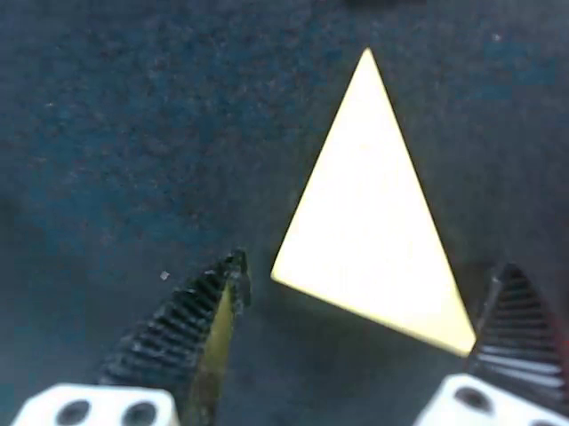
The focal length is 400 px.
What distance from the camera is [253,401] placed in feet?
0.54

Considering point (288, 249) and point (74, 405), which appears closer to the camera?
point (74, 405)

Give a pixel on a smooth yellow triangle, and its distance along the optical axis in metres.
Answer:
(364, 204), 0.113 metres

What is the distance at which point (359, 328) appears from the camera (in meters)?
0.14

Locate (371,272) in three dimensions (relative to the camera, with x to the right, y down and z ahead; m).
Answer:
(0.028, 0.020, 0.122)

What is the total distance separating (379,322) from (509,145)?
69mm

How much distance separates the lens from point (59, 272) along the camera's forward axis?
15.1 centimetres

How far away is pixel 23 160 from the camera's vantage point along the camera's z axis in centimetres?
13.1

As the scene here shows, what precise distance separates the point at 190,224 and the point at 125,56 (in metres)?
0.05

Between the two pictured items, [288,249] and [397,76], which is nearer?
[397,76]

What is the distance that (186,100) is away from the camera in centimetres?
11.2

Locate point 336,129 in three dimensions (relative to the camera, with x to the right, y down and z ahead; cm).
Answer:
(1.5, -2.1, 10.9)

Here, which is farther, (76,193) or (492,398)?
(76,193)

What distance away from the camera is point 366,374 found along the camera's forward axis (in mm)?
148

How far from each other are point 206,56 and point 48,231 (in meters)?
0.09

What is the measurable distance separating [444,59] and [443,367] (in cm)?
10.3

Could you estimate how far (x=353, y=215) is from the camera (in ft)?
0.38

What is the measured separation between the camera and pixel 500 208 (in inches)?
4.37
